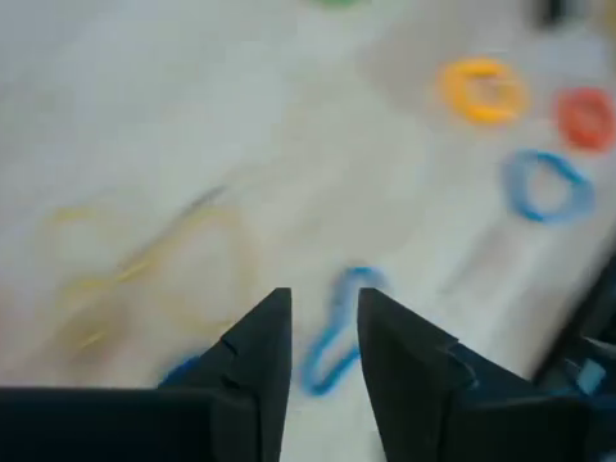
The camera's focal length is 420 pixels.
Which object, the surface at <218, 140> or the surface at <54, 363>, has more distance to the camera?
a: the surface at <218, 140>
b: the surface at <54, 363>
a
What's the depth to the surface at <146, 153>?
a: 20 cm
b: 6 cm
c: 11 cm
a
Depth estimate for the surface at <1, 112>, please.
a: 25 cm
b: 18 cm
b
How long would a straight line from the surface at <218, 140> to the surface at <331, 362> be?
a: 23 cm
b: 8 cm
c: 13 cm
c
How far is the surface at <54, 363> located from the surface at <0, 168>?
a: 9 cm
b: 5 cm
a
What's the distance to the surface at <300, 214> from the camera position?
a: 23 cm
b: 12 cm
a
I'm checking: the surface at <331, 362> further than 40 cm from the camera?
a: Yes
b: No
b
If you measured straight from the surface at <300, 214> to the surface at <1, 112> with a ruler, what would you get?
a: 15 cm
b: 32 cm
a
